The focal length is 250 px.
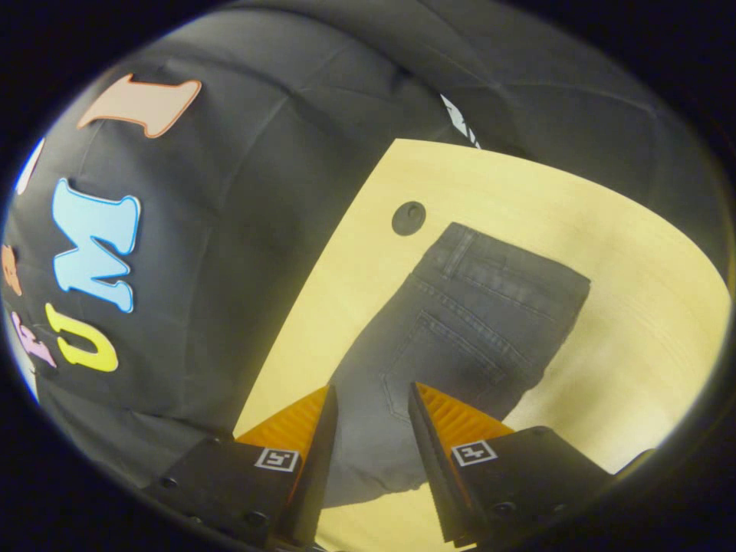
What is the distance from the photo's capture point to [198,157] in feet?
1.153

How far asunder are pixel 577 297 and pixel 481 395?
13.8 centimetres

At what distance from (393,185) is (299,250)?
0.278m

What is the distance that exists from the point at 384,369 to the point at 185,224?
1.564 feet

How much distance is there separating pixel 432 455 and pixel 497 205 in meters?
0.277

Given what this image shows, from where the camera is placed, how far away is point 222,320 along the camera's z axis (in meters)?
0.543

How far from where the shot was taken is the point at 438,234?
296mm

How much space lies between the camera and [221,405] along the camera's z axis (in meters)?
0.732

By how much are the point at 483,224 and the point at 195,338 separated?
2.330 feet

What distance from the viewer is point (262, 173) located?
435 millimetres

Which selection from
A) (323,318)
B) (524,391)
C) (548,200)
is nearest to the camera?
(524,391)

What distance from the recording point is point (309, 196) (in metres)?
0.506

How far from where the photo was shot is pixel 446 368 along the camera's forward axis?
9.12 inches

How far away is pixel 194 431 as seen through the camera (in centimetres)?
79.4

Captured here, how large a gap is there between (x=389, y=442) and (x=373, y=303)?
8.37 inches

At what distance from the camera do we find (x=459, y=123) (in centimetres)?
51.7

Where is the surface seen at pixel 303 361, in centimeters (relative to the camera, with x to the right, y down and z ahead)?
(-11.7, 17.4, 41.3)

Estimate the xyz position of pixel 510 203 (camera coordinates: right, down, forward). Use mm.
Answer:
(161, -94, 237)

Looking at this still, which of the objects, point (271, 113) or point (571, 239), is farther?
point (271, 113)

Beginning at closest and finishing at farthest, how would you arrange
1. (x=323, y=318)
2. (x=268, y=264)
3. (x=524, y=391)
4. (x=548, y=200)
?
(x=524, y=391), (x=548, y=200), (x=323, y=318), (x=268, y=264)

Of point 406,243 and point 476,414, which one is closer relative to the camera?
point 476,414

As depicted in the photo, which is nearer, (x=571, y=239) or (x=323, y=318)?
(x=571, y=239)

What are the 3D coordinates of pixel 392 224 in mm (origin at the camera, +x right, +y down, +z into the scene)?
(35, -86, 357)
